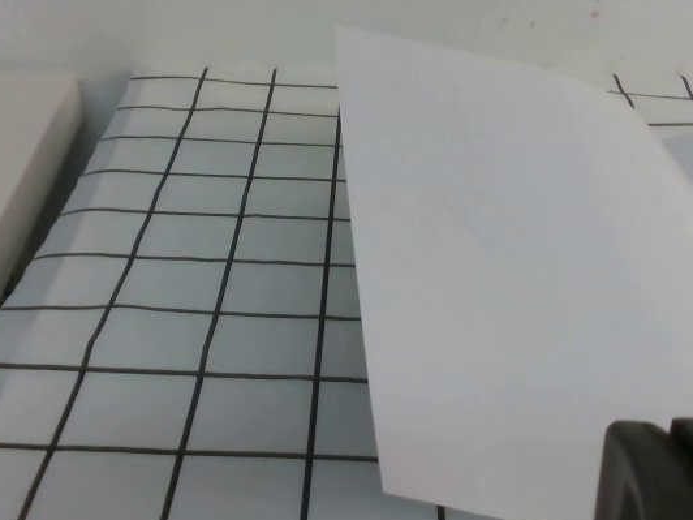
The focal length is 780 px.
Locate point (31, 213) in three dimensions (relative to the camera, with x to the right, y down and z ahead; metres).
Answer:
(-0.178, -0.026, 0.451)

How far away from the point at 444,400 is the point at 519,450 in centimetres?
2.9

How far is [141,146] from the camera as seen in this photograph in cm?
48.3

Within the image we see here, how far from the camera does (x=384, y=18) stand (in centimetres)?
54.4

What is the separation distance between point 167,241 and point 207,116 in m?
0.134

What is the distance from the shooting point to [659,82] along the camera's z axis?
22.36 inches

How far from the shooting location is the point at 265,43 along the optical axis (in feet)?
1.811

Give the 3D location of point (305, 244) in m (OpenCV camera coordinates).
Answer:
(-0.021, -0.008, 0.409)

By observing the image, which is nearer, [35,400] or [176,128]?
[35,400]

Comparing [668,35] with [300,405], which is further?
[668,35]

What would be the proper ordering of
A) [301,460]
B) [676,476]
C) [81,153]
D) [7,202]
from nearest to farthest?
[676,476] → [301,460] → [7,202] → [81,153]

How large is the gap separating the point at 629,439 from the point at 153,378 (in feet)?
0.849

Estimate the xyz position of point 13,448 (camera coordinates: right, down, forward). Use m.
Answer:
(-0.126, 0.072, 0.301)

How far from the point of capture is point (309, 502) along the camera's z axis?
0.284 meters

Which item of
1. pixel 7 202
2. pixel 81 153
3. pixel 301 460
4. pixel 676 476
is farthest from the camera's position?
pixel 81 153

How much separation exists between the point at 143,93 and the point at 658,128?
13.44 inches

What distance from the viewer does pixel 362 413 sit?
0.317m

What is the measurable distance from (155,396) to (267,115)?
0.247 meters

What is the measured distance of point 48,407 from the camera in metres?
0.318

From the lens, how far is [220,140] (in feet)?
1.613

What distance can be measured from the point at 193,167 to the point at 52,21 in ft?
0.538

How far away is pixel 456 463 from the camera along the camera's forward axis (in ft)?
0.820

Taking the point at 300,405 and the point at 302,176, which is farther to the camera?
the point at 302,176
